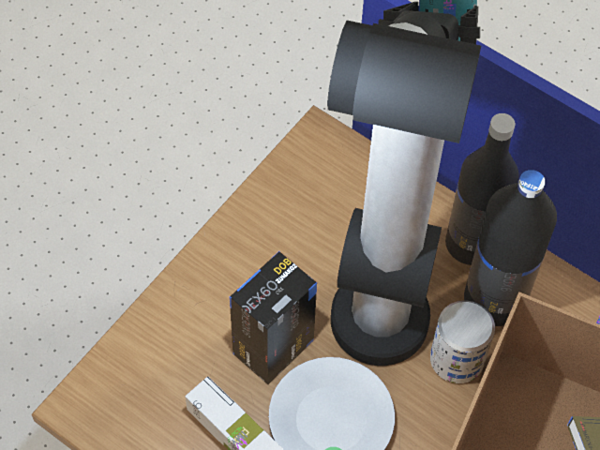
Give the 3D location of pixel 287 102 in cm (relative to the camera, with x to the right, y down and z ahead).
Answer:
(-2.8, -26.6, 290.1)

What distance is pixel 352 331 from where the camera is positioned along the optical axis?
5.914 feet

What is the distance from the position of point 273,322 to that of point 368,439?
226 mm

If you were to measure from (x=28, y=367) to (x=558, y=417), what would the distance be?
1.180m

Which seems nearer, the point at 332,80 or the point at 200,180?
the point at 332,80

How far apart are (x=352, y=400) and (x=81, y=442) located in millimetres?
364

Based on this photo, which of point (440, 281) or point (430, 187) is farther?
point (440, 281)

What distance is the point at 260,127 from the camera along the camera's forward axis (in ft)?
9.405

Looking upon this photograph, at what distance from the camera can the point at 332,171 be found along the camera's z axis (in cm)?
197.2

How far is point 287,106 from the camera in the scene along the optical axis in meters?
2.896

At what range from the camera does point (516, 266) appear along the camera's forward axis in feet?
5.572

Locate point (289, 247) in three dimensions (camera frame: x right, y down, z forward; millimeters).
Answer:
(-15, 31, 1906)

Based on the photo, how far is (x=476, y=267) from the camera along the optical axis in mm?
1765

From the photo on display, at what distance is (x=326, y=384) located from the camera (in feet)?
5.889

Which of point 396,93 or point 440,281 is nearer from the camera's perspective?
point 396,93

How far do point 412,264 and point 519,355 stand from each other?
0.274 metres

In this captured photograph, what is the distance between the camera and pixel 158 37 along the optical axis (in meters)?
2.984

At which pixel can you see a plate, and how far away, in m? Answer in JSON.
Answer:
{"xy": [331, 408], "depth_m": 1.780}
